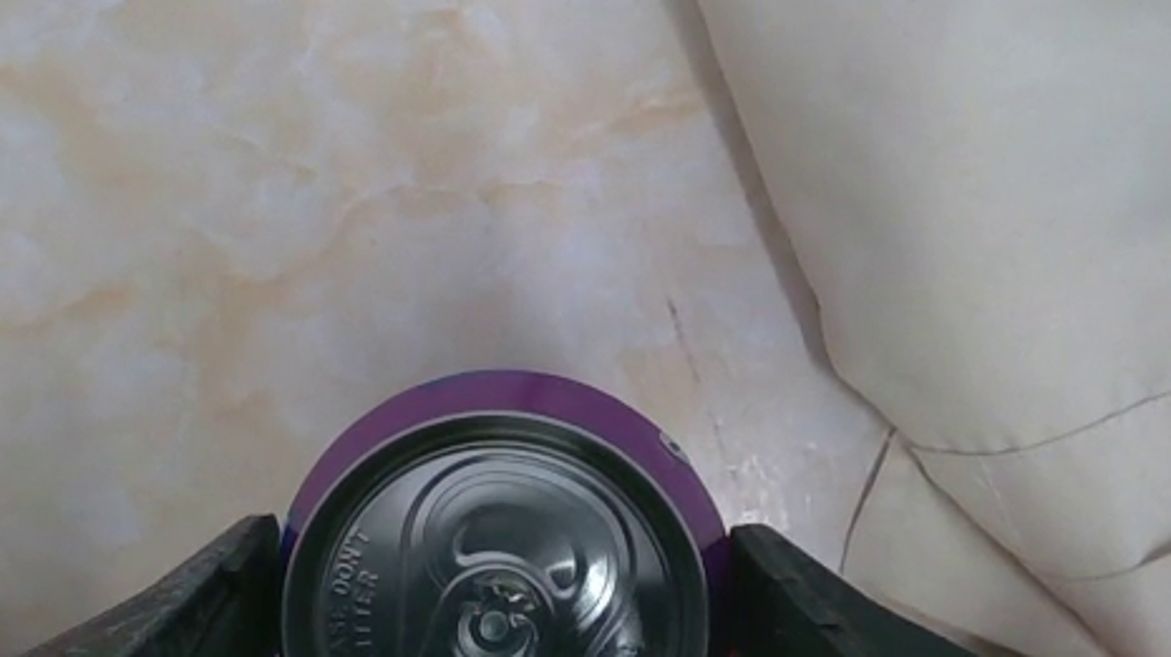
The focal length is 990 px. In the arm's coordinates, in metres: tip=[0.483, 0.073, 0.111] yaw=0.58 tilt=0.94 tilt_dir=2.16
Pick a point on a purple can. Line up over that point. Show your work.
Purple can: pixel (504, 544)
Going straight down, the gripper lands at: (516, 547)
Gap right in the image ≈ -0.001 m
Gap up in the image ≈ 0.002 m
Image right, in the arm's axes = (cos(yaw), sin(yaw)) = (cos(0.58), sin(0.58)) = (0.836, 0.548)
Image up, in the arm's axes = (-sin(yaw), cos(yaw)) = (-0.548, 0.836)
Move = gap right × image right + gap up × image up = -0.001 × (0.836, 0.548) + 0.002 × (-0.548, 0.836) = (-0.002, 0.001) m
Goal = tip + move = (0.483, 0.073) + (-0.002, 0.001) = (0.481, 0.074) m
Length of the move = √((-0.002)² + 0.001²) = 0.002 m
Already lined up (within 0.02 m)? 0.002 < 0.02, so yes
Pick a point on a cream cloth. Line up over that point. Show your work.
Cream cloth: pixel (1026, 39)
Going straight down, the gripper lands at: (516, 547)
Gap right in the image ≈ 0.099 m
Gap up in the image ≈ 0.099 m
Image right, in the arm's axes = (cos(yaw), sin(yaw)) = (cos(0.58), sin(0.58)) = (0.836, 0.548)
Image up, in the arm's axes = (-sin(yaw), cos(yaw)) = (-0.548, 0.836)
Move = gap right × image right + gap up × image up = 0.099 × (0.836, 0.548) + 0.099 × (-0.548, 0.836) = (0.029, 0.137) m
Goal = tip + move = (0.483, 0.073) + (0.029, 0.137) = (0.512, 0.210) m
Length of the move = √(0.029² + 0.137²) = 0.140 m
Already lined up (within 0.02 m)? 0.140 ≥ 0.02, so no
